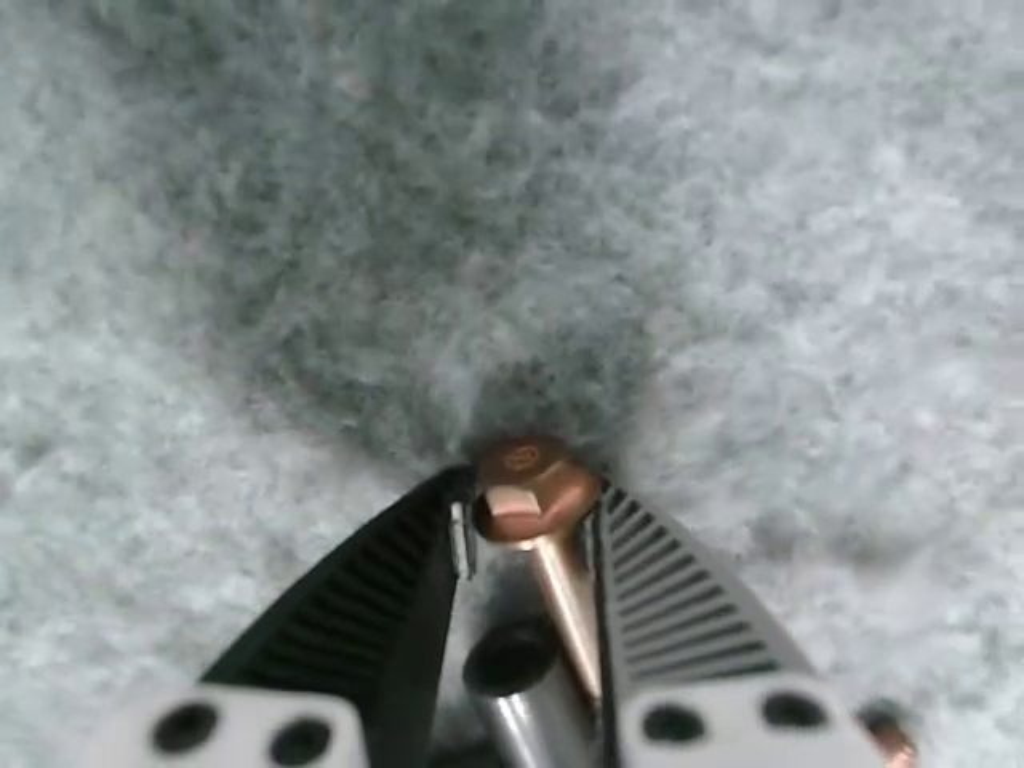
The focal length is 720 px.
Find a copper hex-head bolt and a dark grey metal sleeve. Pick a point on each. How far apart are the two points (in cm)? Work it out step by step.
Copper hex-head bolt: pixel (538, 495), depth ≈ 10.4 cm
Dark grey metal sleeve: pixel (524, 695), depth ≈ 11.4 cm
Difference across the image ≈ 3.3 cm
Depth difference = 11.4 - 10.4 = 1.0 cm
Straight-line distance = √(difference across the image² + depth difference²) = √(3.3² + 1.0²) = 3.4 cm
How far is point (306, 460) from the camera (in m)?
0.11
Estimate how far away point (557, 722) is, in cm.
11.6
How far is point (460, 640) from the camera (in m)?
0.13
